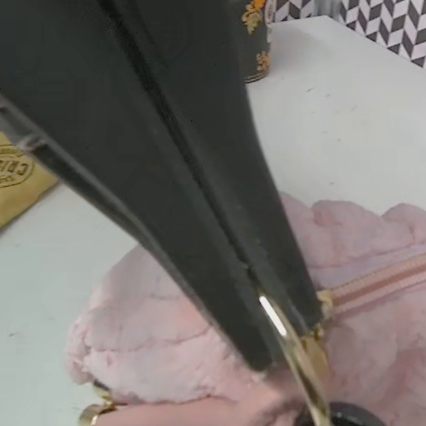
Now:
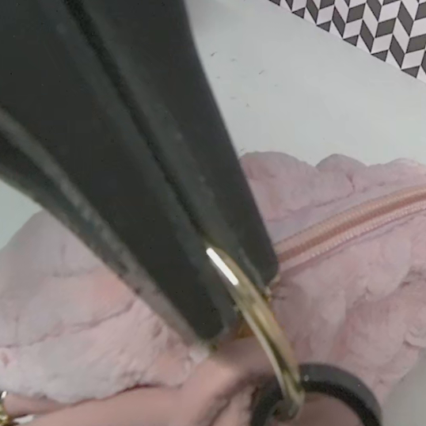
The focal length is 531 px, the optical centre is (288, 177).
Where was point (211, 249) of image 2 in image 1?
[263, 297]
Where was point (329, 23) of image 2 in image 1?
[424, 58]
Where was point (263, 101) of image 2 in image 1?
[352, 135]
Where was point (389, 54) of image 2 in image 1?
out of view
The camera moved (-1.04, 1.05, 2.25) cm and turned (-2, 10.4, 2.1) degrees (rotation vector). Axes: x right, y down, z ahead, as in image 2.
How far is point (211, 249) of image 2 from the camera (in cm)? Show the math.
In image 1: (263, 297)
Lens distortion: small, but non-square pixels can throw off triangulation
Estimated depth ≈ 7.8 cm
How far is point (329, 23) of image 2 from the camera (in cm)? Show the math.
In image 1: (424, 58)
Lens distortion: small, but non-square pixels can throw off triangulation
Estimated depth ≈ 68.6 cm
